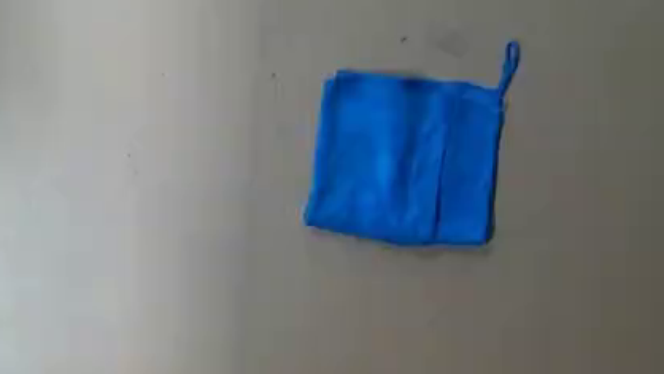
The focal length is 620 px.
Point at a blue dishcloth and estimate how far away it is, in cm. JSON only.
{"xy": [407, 147], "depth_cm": 56.9}
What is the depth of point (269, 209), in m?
0.587
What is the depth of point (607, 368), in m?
0.600
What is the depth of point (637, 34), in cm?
55.3
